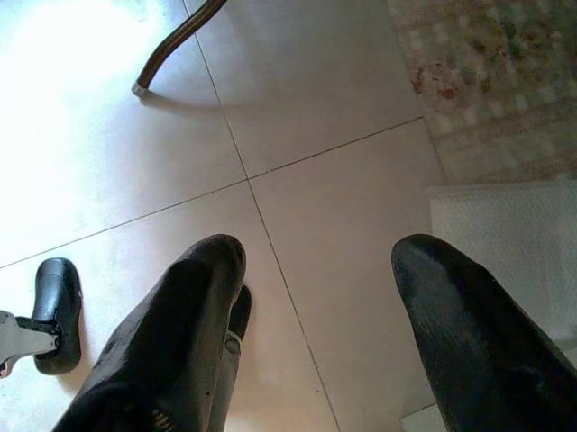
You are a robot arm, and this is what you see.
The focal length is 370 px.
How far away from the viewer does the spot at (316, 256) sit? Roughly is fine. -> About 66 cm
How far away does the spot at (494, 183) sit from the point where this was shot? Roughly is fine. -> About 69 cm
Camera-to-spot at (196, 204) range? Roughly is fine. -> About 66 cm
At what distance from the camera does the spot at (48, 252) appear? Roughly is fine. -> About 64 cm
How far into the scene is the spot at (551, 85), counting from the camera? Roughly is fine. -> About 71 cm
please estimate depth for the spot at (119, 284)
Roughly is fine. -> About 64 cm
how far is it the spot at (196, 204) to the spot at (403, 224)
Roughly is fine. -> About 38 cm
